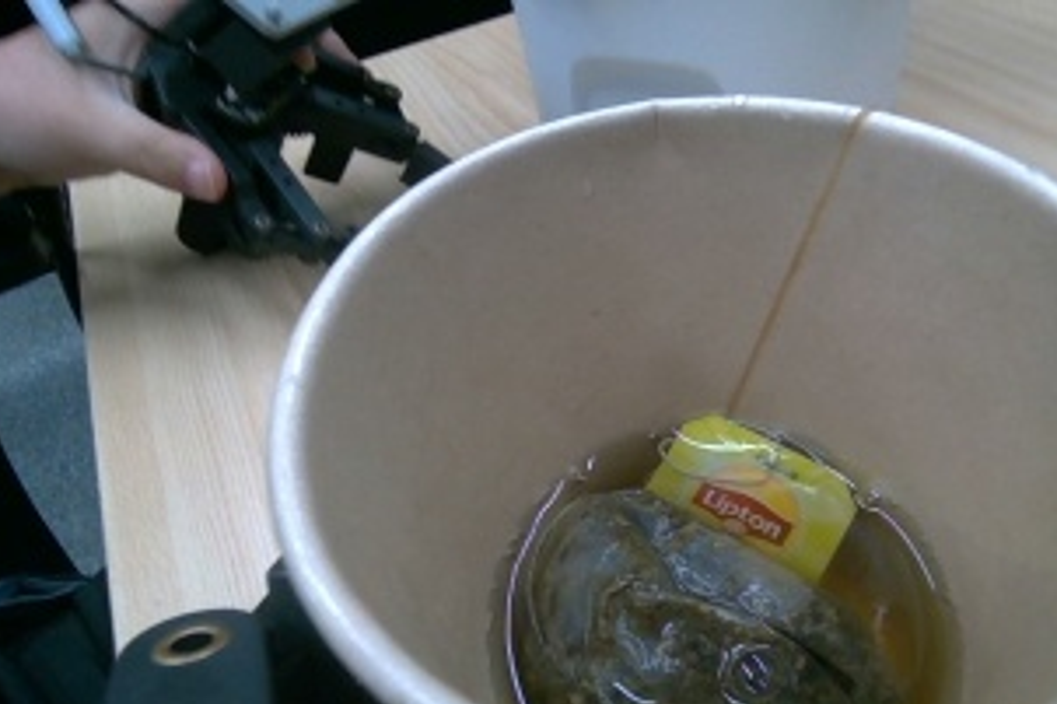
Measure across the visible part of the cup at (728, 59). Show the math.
Real span ≈ 16.7 cm
Endpoints: (526, 59), (901, 59)
Apparent span = 901 - 526 = 375 px
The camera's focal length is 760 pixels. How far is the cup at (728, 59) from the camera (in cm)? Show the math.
Depth = focal length * real span / apparent span = 760 * 16.7 / 375 = 33.8 cm
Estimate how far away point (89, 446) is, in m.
1.261
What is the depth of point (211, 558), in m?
0.252
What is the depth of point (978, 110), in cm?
40.2
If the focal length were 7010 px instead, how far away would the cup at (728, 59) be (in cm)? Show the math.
Depth = focal length * real span / apparent span = 7010 * 16.7 / 375 = 312.2 cm
